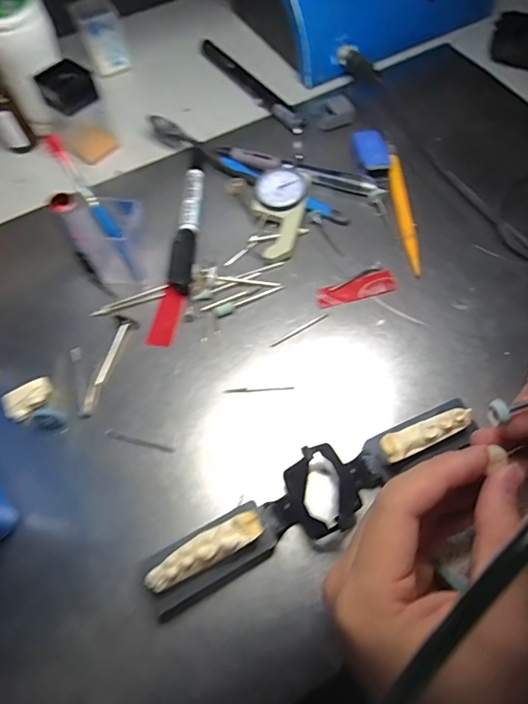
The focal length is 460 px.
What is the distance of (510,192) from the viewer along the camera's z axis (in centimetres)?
33.2

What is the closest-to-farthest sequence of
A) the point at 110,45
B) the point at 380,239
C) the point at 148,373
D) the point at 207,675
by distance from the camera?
1. the point at 207,675
2. the point at 148,373
3. the point at 380,239
4. the point at 110,45

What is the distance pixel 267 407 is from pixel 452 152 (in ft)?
0.846

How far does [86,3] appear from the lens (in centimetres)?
40.2

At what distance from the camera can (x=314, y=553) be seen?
239 millimetres

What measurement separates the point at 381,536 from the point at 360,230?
0.230 metres

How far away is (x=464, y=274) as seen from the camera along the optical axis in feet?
1.029

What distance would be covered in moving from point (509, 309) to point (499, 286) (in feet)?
0.059

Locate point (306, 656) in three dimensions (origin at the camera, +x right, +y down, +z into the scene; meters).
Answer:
(0.021, 0.147, 0.221)

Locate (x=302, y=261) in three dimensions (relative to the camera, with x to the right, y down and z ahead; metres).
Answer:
(0.028, -0.064, 0.324)

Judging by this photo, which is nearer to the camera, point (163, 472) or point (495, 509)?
point (495, 509)

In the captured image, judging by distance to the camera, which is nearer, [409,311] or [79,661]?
[79,661]

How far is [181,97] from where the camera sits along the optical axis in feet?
1.380

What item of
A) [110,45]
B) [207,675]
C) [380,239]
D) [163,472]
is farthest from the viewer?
[110,45]

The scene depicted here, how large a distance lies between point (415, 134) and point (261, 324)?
22.3 cm

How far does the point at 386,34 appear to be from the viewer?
42.3 cm

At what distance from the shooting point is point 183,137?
0.372m

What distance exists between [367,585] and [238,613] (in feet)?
0.300

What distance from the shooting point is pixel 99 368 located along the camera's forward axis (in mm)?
295

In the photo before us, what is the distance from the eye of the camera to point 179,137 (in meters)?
0.373

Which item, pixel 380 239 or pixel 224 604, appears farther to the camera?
pixel 380 239

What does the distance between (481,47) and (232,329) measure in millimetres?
370

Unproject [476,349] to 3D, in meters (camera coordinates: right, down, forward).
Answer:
(0.137, -0.001, 0.285)
